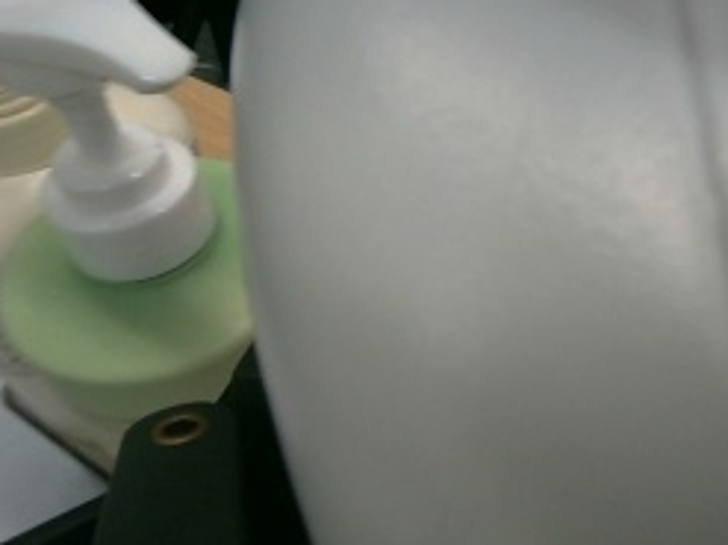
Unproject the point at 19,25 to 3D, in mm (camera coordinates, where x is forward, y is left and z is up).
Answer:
(127, 61, 45)

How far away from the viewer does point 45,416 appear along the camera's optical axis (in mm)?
269

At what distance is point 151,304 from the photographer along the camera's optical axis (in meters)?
0.164

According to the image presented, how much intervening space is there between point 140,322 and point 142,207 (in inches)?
1.10

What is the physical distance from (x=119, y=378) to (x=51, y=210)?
0.042 metres

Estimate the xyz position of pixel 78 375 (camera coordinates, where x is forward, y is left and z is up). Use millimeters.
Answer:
(162, 66, -24)

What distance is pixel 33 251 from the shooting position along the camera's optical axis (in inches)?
7.18

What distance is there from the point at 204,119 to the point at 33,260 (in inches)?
13.24

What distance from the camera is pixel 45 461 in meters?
0.352

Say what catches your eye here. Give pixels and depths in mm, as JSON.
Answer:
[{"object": "green pump bottle", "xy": [122, 316], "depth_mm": 165}]

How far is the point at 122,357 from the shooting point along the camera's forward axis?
0.161 m

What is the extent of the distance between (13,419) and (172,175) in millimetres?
268

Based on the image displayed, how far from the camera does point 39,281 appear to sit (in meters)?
0.176

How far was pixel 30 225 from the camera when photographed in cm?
19.3

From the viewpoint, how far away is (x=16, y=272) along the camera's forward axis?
0.180 m
